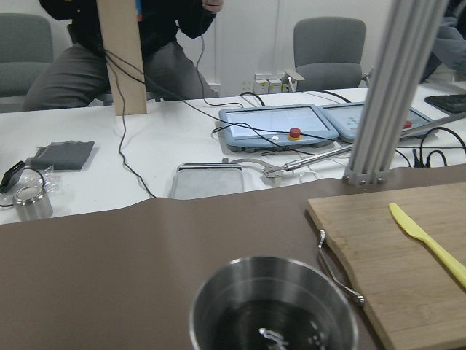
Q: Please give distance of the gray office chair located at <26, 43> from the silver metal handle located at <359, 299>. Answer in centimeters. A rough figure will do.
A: roughly 211cm
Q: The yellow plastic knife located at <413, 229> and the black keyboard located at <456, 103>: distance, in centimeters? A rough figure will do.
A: Close to 88cm.
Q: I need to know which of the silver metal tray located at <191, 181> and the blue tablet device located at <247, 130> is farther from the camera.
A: The blue tablet device is further away.
